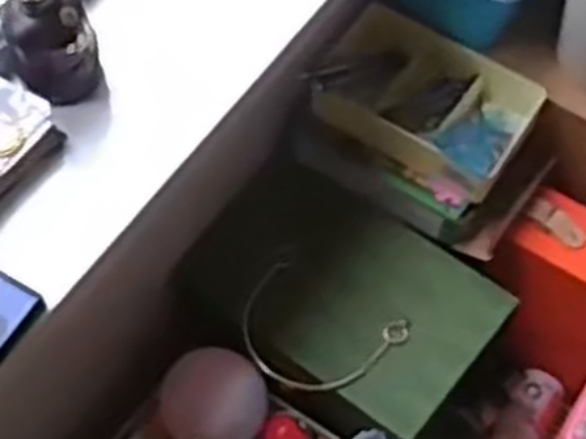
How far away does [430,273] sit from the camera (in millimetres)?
964

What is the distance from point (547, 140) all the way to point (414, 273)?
182 millimetres

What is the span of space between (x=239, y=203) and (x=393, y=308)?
17.6 cm

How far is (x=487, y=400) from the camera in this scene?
40.05 inches

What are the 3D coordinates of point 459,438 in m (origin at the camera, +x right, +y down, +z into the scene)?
(0.180, 0.237, 1.094)

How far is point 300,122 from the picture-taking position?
3.252 feet

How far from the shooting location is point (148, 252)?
95.2 centimetres

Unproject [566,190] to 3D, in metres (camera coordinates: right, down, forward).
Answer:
(0.274, -0.028, 1.031)

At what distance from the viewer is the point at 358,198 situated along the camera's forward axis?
99.1 centimetres

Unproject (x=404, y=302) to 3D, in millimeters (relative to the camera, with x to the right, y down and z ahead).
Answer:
(104, 78, 954)

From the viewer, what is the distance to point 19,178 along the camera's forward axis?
73.0cm

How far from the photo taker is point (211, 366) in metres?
0.914

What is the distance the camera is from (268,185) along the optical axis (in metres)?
0.985

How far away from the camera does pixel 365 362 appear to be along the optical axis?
3.034ft

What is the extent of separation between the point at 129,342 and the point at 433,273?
0.950 ft

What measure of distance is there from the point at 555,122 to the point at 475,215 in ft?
0.388
